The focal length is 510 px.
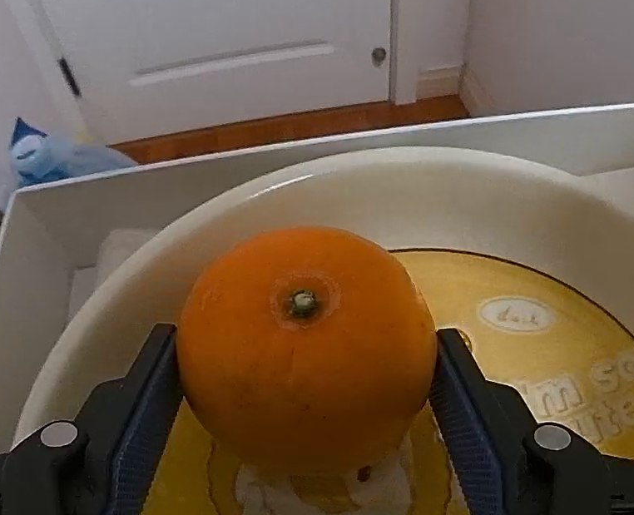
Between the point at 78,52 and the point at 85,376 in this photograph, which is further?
the point at 78,52

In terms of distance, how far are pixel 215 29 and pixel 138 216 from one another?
0.985m

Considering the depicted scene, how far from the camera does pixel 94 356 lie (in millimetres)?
118

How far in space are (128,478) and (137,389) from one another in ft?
0.061

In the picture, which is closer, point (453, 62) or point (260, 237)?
point (260, 237)

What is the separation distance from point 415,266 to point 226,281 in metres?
0.069

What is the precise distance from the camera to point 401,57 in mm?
1141

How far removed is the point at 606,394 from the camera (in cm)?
12.9

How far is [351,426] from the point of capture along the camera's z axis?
94 millimetres

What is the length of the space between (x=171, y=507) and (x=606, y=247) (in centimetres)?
14.0

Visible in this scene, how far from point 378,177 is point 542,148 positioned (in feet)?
0.196

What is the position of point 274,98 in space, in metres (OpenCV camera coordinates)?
(-0.104, -0.386, 1.203)

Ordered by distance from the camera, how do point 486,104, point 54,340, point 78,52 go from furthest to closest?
1. point 486,104
2. point 78,52
3. point 54,340

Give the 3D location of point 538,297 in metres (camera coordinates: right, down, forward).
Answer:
(0.068, 0.013, 0.146)

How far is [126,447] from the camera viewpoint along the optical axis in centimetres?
7.6

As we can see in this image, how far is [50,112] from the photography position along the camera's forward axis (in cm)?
104.3

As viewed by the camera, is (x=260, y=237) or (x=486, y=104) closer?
(x=260, y=237)

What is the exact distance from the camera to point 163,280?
129mm

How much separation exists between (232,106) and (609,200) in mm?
1163

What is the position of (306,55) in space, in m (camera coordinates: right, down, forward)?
(-0.023, -0.459, 1.105)

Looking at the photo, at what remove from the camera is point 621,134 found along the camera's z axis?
15.4 centimetres

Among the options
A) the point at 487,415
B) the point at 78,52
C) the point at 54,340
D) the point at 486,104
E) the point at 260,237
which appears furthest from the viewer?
the point at 486,104

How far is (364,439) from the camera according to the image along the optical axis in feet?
0.317
